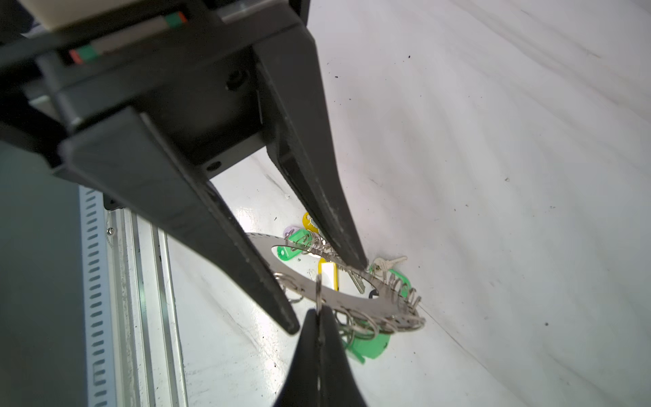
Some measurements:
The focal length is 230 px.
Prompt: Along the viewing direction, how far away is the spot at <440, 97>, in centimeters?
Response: approximately 29cm

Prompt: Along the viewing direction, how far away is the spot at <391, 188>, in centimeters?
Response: approximately 27cm

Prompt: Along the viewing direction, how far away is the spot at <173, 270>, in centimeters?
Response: approximately 30cm

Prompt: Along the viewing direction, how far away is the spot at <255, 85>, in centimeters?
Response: approximately 8cm

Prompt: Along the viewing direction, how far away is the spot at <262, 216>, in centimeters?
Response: approximately 29cm

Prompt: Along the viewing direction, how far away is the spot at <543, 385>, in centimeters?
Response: approximately 22cm

